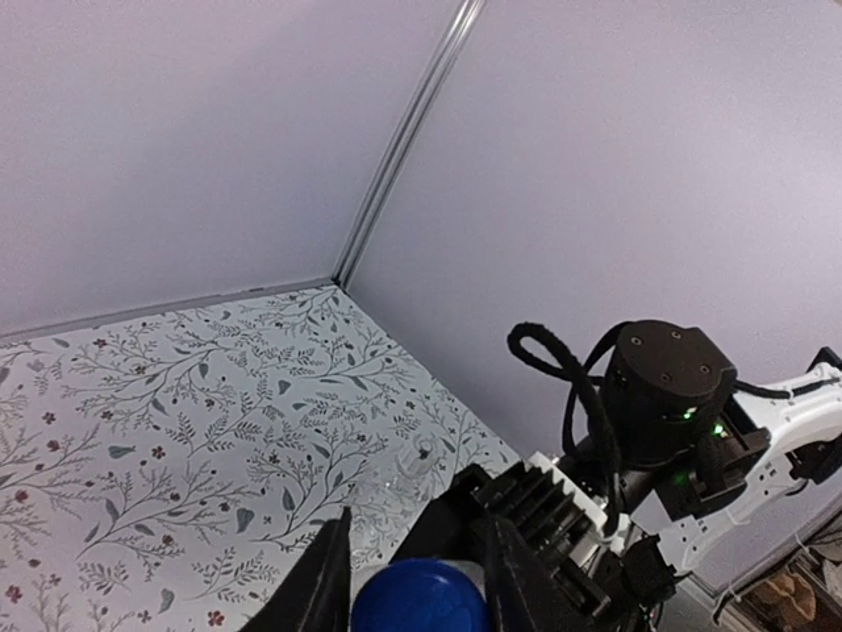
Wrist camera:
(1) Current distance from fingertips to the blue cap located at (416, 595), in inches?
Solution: 0.6
